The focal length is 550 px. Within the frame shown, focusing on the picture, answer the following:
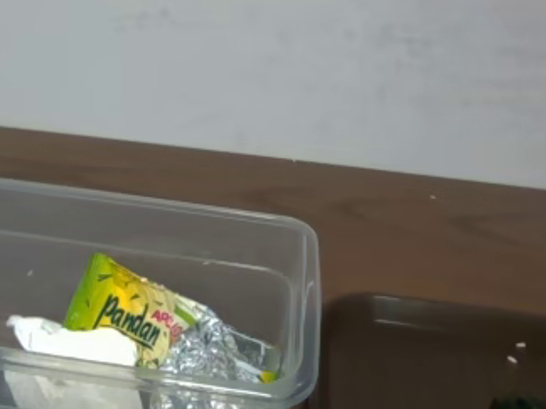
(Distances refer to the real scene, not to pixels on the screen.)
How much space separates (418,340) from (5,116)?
513 millimetres

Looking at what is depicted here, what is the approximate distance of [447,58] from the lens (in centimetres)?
56.7

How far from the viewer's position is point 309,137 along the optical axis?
61.1 centimetres

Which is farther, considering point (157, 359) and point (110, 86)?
point (110, 86)

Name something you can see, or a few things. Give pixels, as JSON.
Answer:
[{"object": "tub", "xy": [299, 290]}]

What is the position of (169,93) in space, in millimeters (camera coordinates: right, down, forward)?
(-114, -120, 595)

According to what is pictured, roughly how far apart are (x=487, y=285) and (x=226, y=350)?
0.817 feet

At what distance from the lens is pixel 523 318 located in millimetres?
401

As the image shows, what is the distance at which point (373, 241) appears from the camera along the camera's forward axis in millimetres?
485

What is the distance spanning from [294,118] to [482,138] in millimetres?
201

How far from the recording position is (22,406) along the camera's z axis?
0.691ft

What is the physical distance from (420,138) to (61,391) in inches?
19.29

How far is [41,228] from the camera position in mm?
315

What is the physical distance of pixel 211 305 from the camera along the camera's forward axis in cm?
32.3

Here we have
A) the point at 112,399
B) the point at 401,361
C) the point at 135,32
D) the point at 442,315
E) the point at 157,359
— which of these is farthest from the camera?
the point at 135,32

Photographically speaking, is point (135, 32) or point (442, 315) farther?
point (135, 32)

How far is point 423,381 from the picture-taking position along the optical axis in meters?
0.33

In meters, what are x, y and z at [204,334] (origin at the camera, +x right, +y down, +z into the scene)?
(-0.037, 0.071, 0.293)
